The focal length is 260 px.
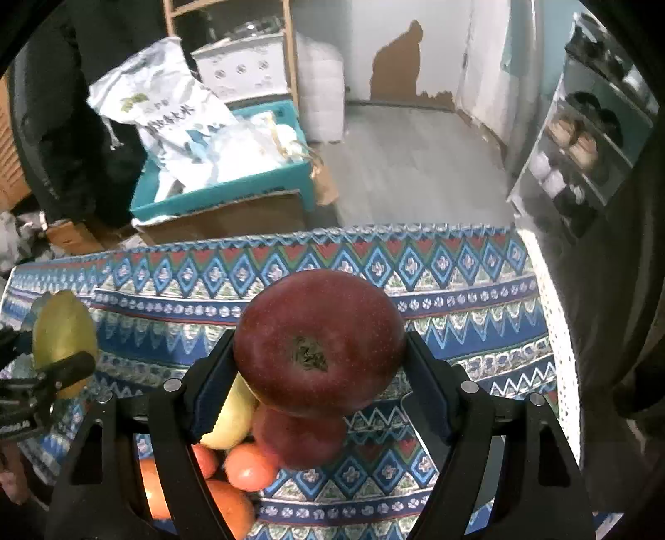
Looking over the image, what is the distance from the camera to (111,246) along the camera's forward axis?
0.762 metres

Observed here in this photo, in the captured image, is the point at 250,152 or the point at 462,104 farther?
the point at 462,104

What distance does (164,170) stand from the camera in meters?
0.471

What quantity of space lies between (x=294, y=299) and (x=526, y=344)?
27.7 centimetres

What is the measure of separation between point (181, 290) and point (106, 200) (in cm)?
55.3

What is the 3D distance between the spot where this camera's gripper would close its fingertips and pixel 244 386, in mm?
100

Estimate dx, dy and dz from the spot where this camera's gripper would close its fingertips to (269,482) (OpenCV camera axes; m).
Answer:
(-0.043, 0.134, 0.020)

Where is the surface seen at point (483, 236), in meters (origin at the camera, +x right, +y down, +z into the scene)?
(0.200, -0.040, 0.269)

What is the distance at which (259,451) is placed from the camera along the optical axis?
0.164 meters

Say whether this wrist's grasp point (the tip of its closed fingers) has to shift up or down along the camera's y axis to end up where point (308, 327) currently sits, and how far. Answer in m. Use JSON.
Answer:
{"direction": "up", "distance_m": 0.018}

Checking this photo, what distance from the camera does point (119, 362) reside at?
0.216 metres

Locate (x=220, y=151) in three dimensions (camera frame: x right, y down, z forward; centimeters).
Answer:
(-18.7, -21.7, 41.4)

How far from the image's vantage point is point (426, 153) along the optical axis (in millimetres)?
1012

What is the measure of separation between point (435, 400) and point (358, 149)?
1.109m

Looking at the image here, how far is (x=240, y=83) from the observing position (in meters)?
0.487

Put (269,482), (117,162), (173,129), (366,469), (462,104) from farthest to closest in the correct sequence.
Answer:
(462,104), (117,162), (173,129), (366,469), (269,482)

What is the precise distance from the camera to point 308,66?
724 millimetres

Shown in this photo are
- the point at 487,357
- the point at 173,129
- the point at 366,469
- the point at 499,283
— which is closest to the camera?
the point at 366,469

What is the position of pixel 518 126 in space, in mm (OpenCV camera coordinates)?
(906, -654, 783)

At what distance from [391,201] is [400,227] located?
1.994 feet

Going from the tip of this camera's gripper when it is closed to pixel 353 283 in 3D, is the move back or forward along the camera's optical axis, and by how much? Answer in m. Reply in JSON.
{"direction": "back", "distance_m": 0.037}

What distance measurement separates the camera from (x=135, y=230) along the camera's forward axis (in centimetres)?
67.6

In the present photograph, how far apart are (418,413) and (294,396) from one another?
0.573 feet

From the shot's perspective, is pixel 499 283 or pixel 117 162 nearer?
pixel 499 283

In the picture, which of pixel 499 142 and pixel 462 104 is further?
pixel 462 104

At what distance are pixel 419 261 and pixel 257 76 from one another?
22.32 inches

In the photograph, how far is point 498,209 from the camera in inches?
32.57
